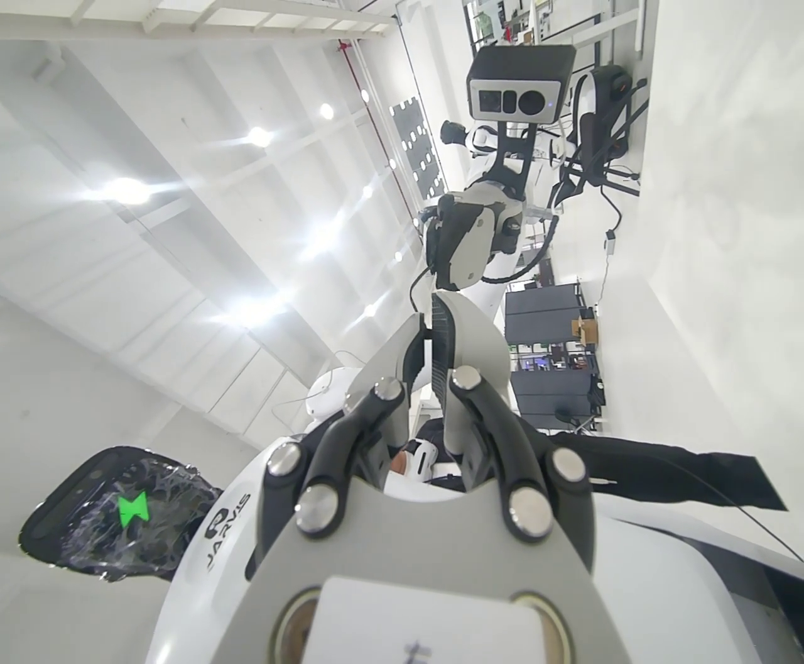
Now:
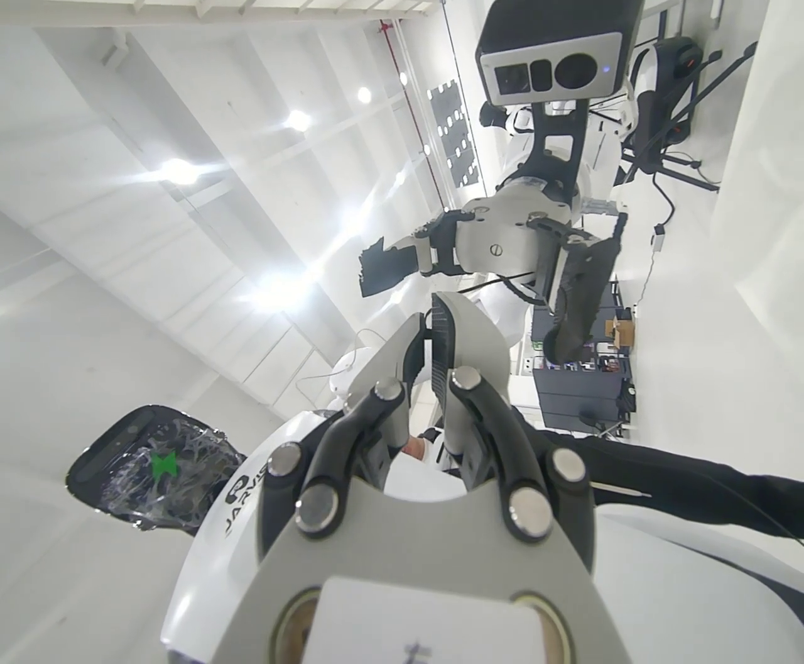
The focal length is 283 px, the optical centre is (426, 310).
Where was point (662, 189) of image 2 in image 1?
[610, 199]
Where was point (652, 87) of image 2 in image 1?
[592, 109]
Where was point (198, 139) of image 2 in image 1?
[149, 157]
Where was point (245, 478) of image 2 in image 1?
[224, 511]
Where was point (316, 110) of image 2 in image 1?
[278, 127]
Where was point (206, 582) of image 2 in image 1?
[190, 622]
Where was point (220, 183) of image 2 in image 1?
[175, 202]
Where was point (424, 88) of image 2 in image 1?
[386, 105]
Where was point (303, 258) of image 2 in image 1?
[270, 275]
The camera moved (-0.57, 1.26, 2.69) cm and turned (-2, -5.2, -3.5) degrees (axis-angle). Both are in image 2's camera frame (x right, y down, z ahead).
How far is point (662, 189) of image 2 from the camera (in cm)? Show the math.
In image 1: (610, 199)
Lens distortion: small
Corrected for the turn = (610, 199) rotated by (2, 5.2, 3.5) degrees = (660, 193)
Disparity in y = 193 - 189 = 4 px, too small to triangulate
Depth ~ 254.7 cm
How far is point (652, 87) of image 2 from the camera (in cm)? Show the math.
In image 1: (592, 109)
Lens distortion: small
Corrected for the turn = (592, 109) rotated by (2, 5.2, 3.5) degrees = (647, 93)
Disparity in y = 93 - 87 = 6 px, too small to triangulate
Depth ~ 180.6 cm
